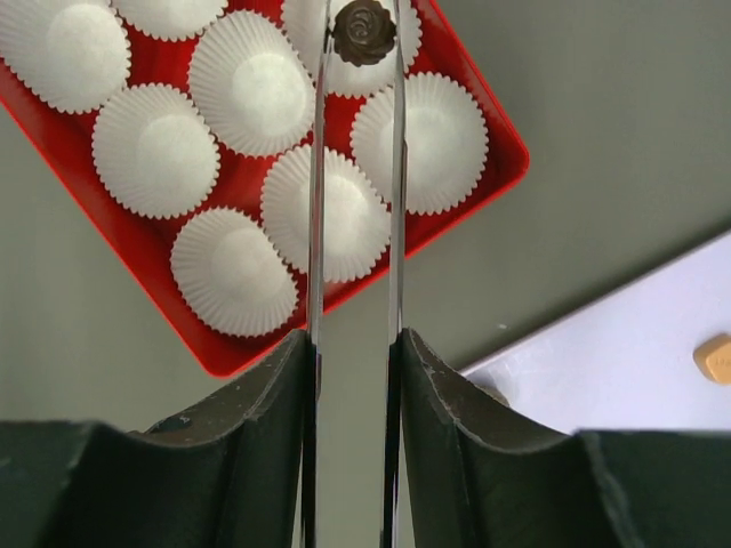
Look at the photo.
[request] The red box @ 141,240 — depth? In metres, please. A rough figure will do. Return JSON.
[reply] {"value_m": 0.25}
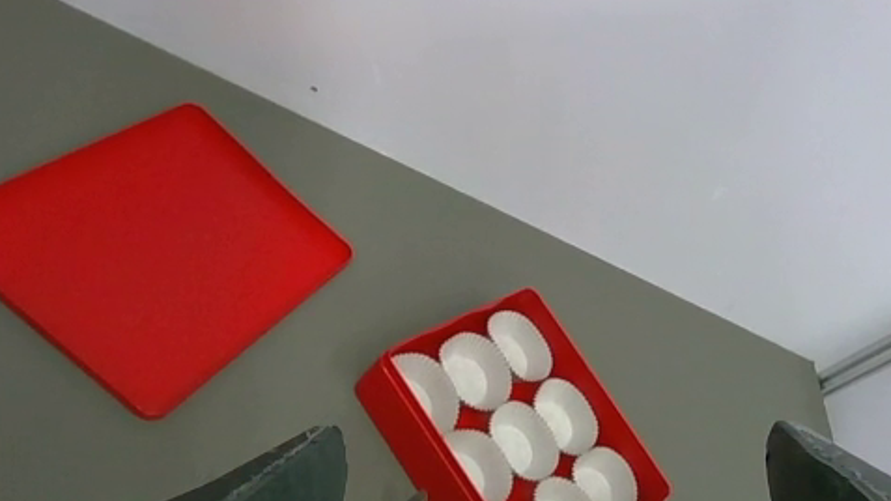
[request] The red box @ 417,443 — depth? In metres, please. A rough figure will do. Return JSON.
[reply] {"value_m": 0.59}
